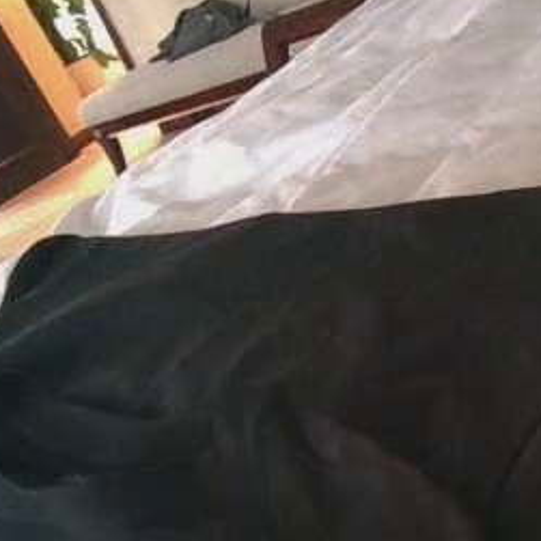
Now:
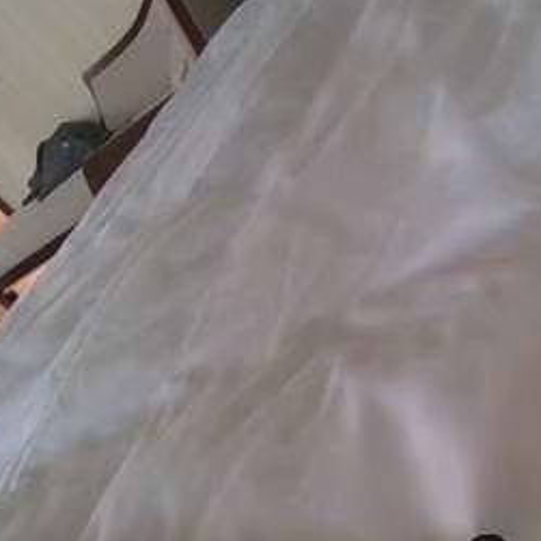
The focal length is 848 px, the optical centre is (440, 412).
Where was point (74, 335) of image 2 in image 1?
[357, 101]
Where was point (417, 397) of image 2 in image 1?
out of view
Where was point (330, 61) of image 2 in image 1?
out of view
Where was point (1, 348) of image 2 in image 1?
[265, 108]
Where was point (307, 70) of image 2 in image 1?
out of view
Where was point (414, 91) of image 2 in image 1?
out of view
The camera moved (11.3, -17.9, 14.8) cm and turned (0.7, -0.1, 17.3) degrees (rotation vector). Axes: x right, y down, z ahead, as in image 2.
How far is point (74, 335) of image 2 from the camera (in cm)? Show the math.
Same point in image 1: (357, 101)
Lens distortion: small
Corrected for the turn = (357, 101) rotated by (-0.7, 0.1, -17.3) degrees = (272, 151)
Disparity in x = 272 − 74 = 198 px
Pixels from centre = 272 − 440 = -168 px
Depth = (focal length × move right − pixels from centre × move ahead) ÷ disparity = (848 × 11.3 − (-168) × 14.8) ÷ 198 = (9582.4 − (-2486.4)) ÷ 198 = 12068.8 ÷ 198 = 61.0 cm
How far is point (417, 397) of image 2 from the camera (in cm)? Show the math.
Same point in image 1: out of view, so can't triangulate
Depth by eye ≈ 31.3 cm
